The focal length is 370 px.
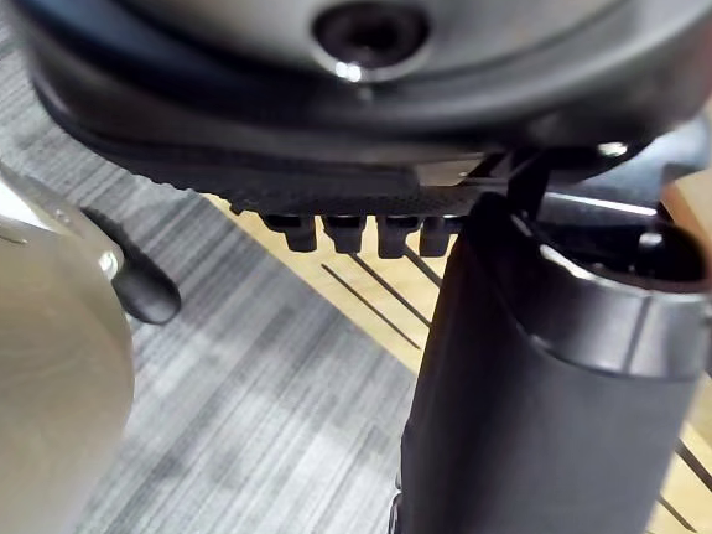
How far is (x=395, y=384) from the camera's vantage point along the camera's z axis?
71.3 cm

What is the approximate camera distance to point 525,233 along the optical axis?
0.173 feet

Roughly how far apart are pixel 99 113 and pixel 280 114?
2.6cm

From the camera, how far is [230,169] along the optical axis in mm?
63

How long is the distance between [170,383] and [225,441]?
0.128 m

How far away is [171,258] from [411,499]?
58.4cm

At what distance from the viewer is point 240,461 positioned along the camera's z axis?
1.958ft

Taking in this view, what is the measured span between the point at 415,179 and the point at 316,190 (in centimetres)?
1.9

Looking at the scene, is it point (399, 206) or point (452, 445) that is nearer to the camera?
point (452, 445)

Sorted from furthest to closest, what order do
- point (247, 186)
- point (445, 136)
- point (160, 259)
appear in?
point (160, 259) > point (247, 186) > point (445, 136)

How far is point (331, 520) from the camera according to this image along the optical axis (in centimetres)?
65.4

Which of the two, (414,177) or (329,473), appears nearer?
(414,177)

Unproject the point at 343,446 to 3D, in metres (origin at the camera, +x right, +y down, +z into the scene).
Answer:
(-0.022, 0.329, 0.666)

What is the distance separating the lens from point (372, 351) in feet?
2.274

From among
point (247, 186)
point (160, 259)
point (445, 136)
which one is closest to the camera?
point (445, 136)

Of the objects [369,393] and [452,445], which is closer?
[452,445]

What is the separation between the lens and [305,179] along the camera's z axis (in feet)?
0.217

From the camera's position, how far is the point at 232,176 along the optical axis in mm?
66

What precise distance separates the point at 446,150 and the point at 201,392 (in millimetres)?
621

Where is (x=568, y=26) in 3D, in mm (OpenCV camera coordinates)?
(23, -26, 40)

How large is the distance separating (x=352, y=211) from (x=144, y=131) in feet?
0.147

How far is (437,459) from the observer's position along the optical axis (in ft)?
0.205

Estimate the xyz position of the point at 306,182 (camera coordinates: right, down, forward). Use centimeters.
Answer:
(-0.9, -1.5, 6.8)
